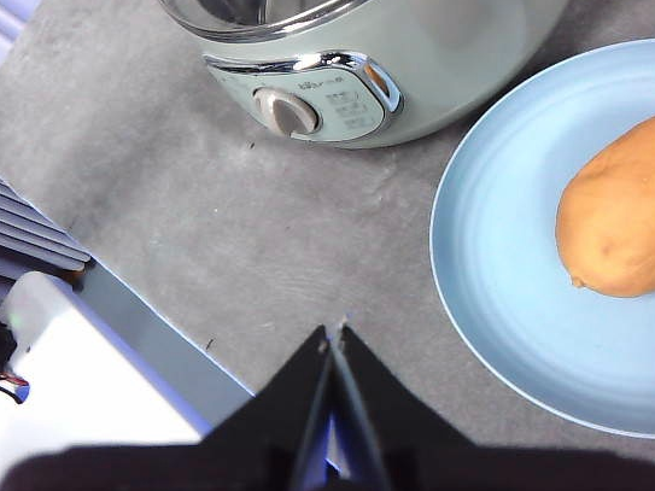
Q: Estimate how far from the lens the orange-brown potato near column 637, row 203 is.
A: Somewhere near 23.0 cm.
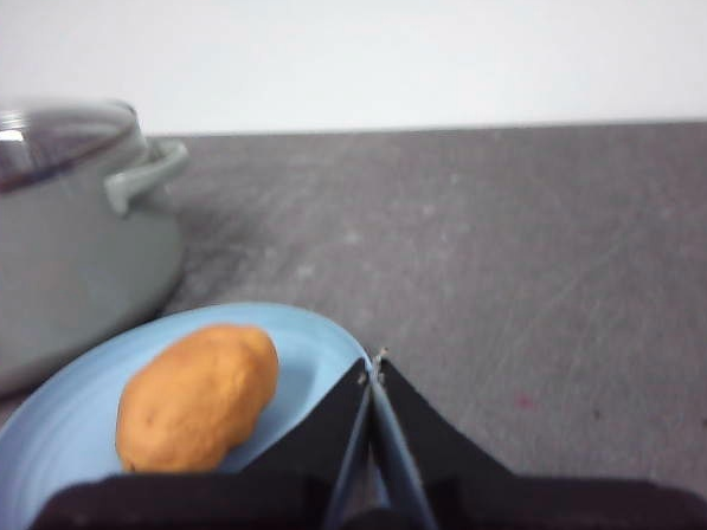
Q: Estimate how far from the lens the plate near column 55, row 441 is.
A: Somewhere near 30.4 cm.
